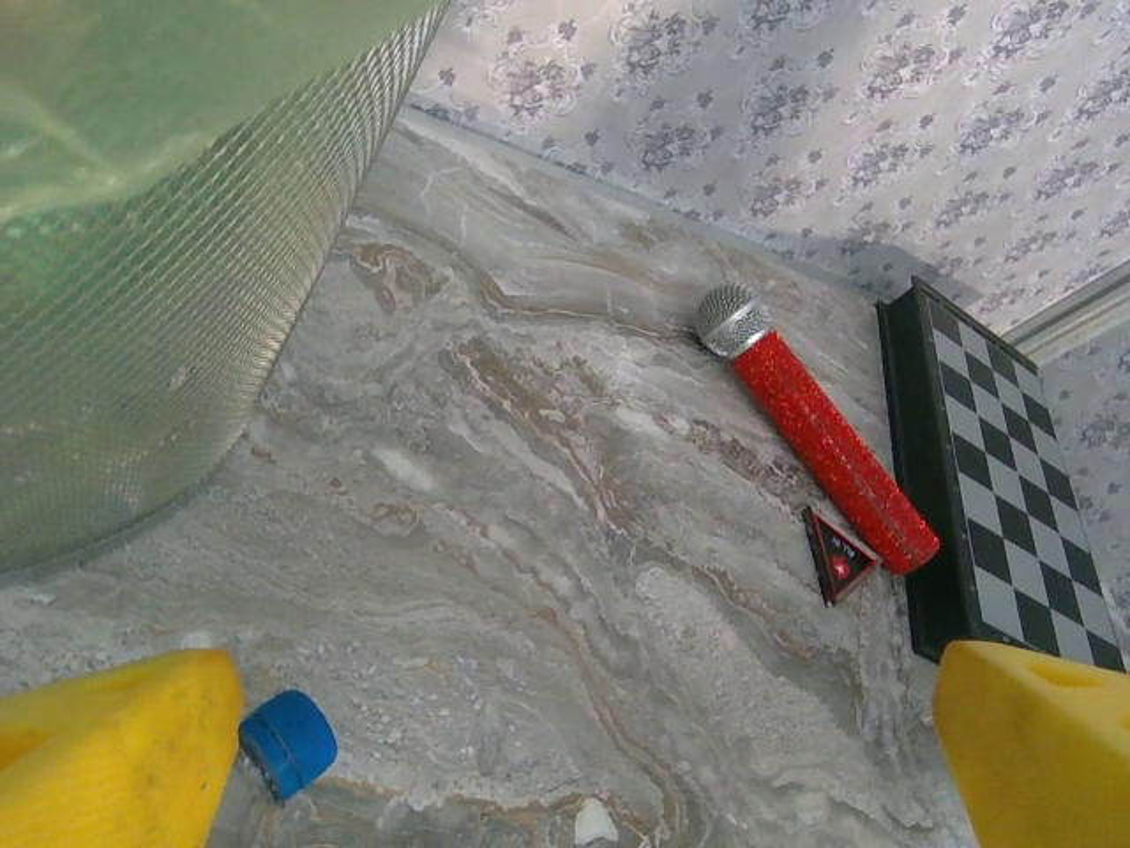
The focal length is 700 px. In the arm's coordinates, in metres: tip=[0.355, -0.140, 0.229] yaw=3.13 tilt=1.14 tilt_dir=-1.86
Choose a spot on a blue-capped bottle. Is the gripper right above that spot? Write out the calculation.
Blue-capped bottle: pixel (283, 744)
Going straight down, the gripper lands at: (278, 818)
Gap right in the picture: about -0.010 m
Gap up in the picture: about 0.017 m
Picture right, in the arm's axes = (cos(yaw), sin(yaw)) = (cos(3.13), sin(3.13)) = (-1.000, 0.012)
Picture up, in the arm's axes = (-sin(yaw), cos(yaw)) = (-0.012, -1.000)
Move = gap right * picture right + gap up * picture up = -0.010 * (-1.000, 0.012) + 0.017 * (-0.012, -1.000) = (0.010, -0.017) m
Target = tip + move = (0.355, -0.140) + (0.010, -0.017) = (0.365, -0.157) m
Length of the move = sqrt(0.010^2 + (-0.017)^2) = 0.01972 m
Lined up (within 0.02 m)? 0.01972 < 0.02, so yes
